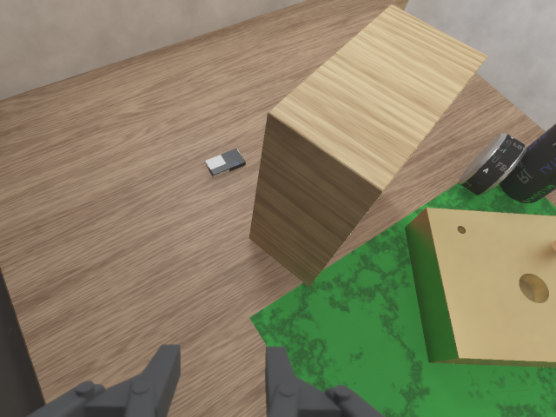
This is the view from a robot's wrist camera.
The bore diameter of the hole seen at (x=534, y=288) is 33 mm.
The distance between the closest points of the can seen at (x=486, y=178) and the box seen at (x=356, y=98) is 102 mm.
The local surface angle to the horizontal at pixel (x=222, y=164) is 0°.
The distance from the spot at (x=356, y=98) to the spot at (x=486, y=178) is 299 mm.
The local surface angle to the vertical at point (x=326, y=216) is 0°.
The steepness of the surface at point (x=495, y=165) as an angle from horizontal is 46°.
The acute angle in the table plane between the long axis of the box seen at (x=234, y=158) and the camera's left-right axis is 31°.
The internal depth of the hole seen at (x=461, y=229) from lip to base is 10 mm.
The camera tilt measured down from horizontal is 61°.
